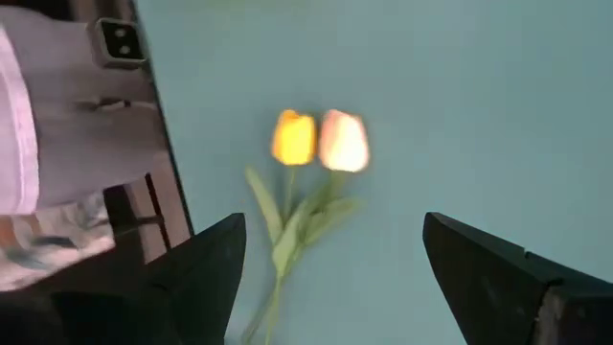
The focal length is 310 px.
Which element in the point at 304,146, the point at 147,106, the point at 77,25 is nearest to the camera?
the point at 304,146

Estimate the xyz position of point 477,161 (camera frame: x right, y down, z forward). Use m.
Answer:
(0.116, -0.008, 0.218)

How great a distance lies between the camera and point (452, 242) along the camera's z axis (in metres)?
0.088

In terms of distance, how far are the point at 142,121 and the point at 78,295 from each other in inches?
16.09

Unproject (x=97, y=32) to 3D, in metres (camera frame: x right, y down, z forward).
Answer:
(-0.223, -0.145, 0.317)

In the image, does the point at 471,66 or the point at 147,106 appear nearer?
the point at 471,66

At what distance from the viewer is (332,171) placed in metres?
0.276

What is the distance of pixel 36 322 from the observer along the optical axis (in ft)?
0.116

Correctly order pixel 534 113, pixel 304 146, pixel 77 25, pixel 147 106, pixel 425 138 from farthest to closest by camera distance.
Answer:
1. pixel 147 106
2. pixel 77 25
3. pixel 304 146
4. pixel 425 138
5. pixel 534 113

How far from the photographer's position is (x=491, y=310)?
0.073m

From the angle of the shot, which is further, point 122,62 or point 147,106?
point 147,106

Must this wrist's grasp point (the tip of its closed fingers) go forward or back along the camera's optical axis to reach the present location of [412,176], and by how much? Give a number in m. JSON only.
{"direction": "forward", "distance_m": 0.134}

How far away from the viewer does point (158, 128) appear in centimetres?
38.7

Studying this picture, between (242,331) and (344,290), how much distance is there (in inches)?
7.01

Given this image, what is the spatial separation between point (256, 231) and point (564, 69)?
0.963 feet

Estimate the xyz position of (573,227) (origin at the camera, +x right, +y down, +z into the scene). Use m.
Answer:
(0.170, 0.036, 0.200)

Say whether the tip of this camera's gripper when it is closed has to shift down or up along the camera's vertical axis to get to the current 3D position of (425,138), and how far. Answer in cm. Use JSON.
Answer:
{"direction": "up", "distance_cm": 4.4}

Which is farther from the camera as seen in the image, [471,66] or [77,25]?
[77,25]

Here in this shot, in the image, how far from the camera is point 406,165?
24.3 centimetres

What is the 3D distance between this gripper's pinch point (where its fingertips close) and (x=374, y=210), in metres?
0.164

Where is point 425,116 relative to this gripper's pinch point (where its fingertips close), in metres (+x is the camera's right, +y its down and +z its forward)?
(0.073, -0.060, 0.119)

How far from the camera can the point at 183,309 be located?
2.48 inches

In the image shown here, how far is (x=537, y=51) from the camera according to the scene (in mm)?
187

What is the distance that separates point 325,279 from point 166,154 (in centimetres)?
25.0

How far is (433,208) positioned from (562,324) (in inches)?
7.59

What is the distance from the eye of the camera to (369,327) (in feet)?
0.980

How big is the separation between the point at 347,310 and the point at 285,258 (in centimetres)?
8.0
